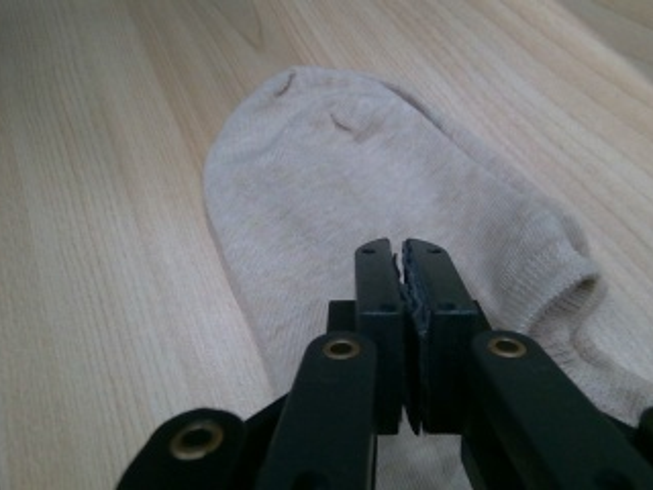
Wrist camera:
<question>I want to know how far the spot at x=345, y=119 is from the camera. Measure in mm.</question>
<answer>144 millimetres</answer>
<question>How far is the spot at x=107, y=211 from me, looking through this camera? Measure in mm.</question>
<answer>161 millimetres</answer>
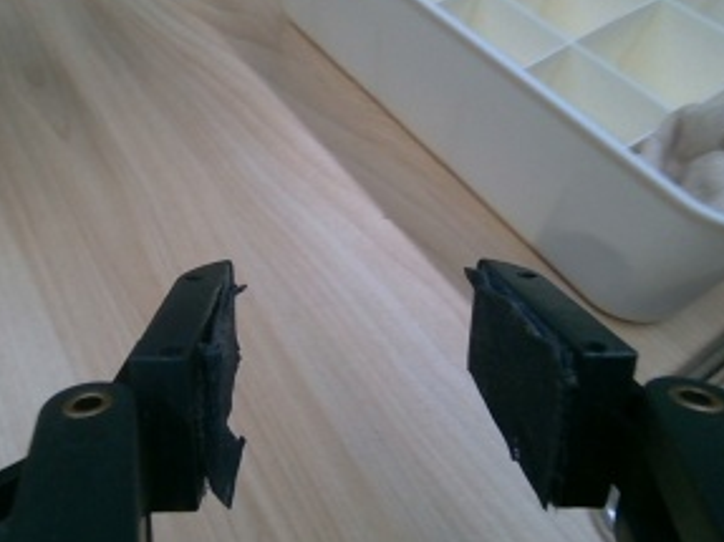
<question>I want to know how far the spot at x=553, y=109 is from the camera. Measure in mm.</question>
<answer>194 millimetres</answer>
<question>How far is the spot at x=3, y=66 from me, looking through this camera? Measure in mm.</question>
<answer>299 millimetres</answer>
